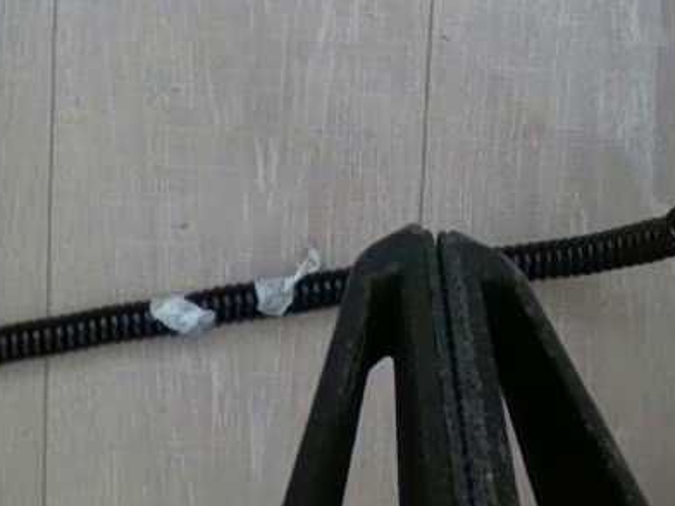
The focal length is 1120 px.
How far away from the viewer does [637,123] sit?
2.112ft

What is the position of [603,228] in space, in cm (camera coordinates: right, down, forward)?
(15.1, -1.3, 64.5)

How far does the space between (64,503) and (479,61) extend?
1.136 feet

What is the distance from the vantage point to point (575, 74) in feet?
2.105

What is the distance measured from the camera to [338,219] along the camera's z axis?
2.099 ft

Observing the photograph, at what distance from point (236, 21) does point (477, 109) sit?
143mm

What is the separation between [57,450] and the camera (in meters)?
0.640

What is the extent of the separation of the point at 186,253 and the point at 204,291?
28mm

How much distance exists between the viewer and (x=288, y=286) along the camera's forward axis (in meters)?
0.621

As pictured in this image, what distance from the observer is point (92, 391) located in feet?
2.096

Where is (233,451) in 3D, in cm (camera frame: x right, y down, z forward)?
(-6.1, 11.5, 64.3)

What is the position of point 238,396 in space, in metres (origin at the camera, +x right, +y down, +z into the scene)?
(-0.058, 0.083, 0.642)

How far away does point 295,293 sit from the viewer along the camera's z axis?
623mm

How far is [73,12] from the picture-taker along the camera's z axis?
629 millimetres

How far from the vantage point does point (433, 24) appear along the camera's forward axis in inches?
25.10
